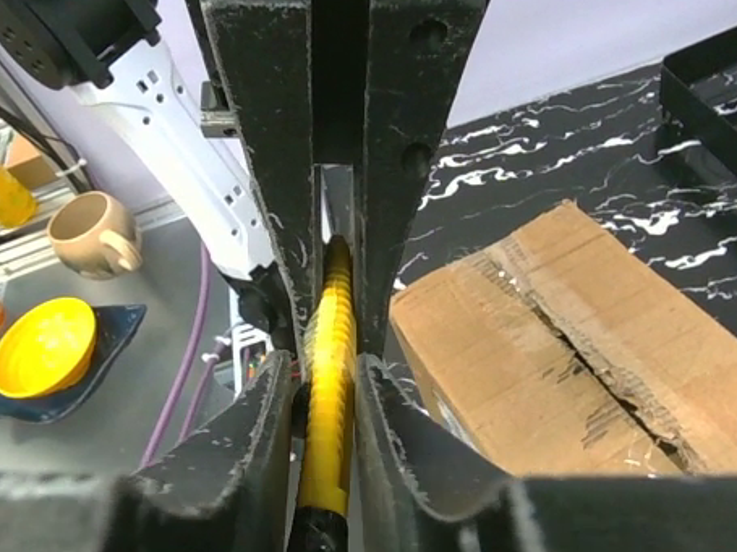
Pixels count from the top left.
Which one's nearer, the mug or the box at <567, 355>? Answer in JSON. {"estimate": "box"}
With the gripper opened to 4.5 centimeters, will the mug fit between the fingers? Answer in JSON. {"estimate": false}
